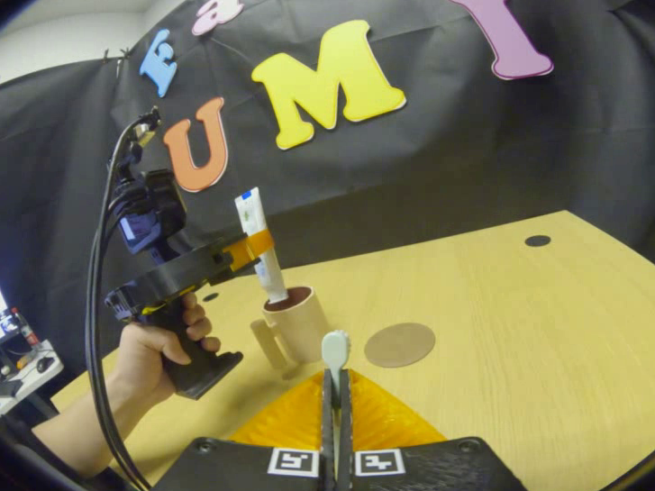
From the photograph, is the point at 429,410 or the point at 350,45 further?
the point at 350,45

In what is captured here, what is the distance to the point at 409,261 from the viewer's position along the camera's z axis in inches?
22.96

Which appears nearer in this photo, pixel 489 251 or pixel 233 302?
pixel 489 251

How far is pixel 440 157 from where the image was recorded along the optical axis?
1.814 feet

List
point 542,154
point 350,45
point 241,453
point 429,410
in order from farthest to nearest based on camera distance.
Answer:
point 350,45 → point 542,154 → point 429,410 → point 241,453

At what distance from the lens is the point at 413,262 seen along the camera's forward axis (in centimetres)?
57.0

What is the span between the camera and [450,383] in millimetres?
245

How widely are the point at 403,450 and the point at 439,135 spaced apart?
60.8cm

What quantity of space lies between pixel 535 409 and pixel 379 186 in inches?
22.50

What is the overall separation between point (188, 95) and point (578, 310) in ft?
3.906

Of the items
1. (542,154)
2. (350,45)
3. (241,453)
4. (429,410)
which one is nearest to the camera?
(241,453)

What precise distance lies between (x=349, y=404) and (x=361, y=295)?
405mm

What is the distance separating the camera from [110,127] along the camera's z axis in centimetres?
99.1

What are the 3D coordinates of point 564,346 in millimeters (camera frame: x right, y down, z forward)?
(249, 123, 210)

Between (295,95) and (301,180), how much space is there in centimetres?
25.6

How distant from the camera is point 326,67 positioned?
1.886 feet

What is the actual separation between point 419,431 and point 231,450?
0.218 feet

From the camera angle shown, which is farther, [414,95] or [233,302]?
[233,302]

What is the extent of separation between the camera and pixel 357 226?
2.283ft

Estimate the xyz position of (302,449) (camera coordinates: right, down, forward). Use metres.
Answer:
(-0.010, 0.079, 0.075)

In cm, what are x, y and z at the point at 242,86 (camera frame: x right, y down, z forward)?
(-25.2, -52.0, 69.5)

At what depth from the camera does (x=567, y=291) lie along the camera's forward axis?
0.942 ft

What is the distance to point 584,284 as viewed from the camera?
27.8 centimetres
